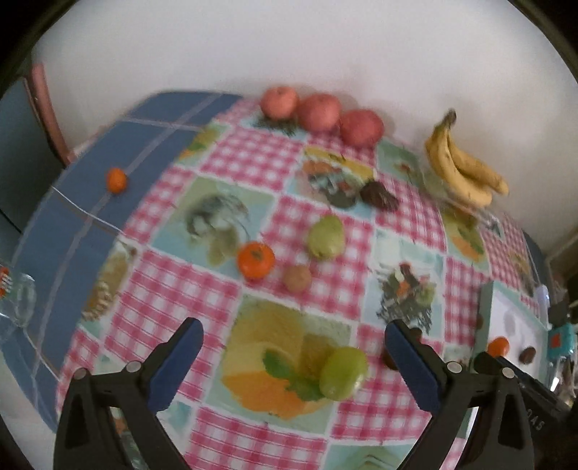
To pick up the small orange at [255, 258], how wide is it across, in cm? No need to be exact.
4 cm.
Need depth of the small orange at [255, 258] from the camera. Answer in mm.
197 mm.
